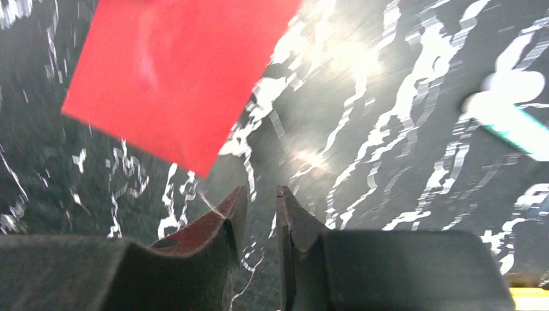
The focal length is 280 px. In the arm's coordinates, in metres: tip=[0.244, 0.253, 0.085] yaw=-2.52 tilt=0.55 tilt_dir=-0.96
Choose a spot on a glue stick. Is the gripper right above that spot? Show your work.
Glue stick: pixel (491, 108)
Going straight down, the gripper lands at: (263, 153)
Offset right in the image ≈ 0.163 m
Offset up in the image ≈ 0.035 m
Image right, in the arm's axes = (cos(yaw), sin(yaw)) = (cos(-2.52), sin(-2.52)) = (-0.813, -0.582)
Image up, in the arm's axes = (-sin(yaw), cos(yaw)) = (0.582, -0.813)
Move = offset right · image right + offset up · image up = 0.163 · (-0.813, -0.582) + 0.035 · (0.582, -0.813) = (-0.112, -0.123) m
Target = tip + move = (0.244, 0.253) + (-0.112, -0.123) = (0.132, 0.130) m
Length of the move = √((-0.112)² + (-0.123)²) = 0.166 m
Lined up (within 0.02 m)? 0.166 ≥ 0.02, so no
